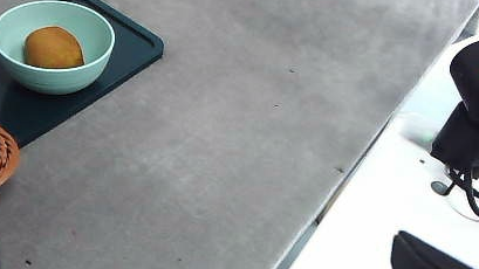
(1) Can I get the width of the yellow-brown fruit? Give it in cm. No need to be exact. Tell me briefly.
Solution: That'd be about 6 centimeters.
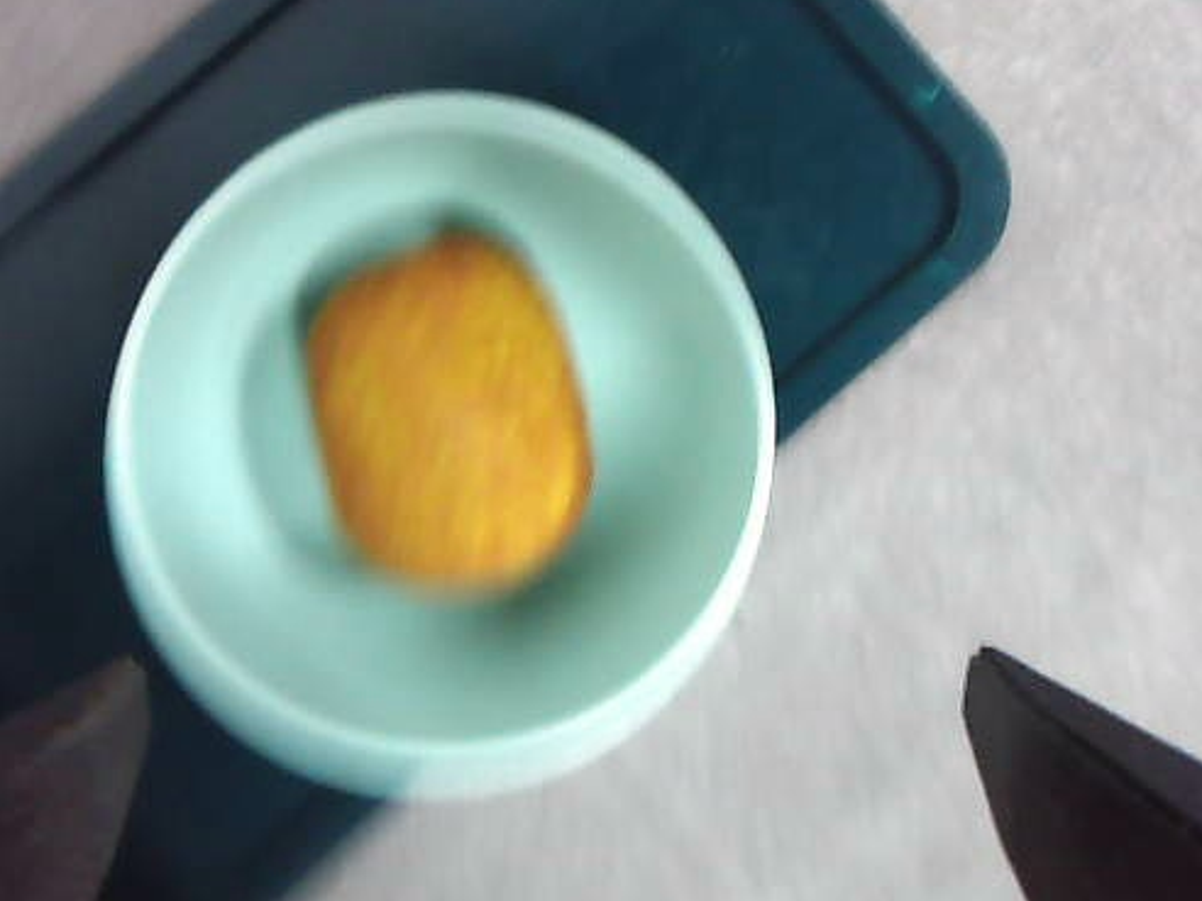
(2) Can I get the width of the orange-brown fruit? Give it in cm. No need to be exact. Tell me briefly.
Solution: That'd be about 5 centimeters.
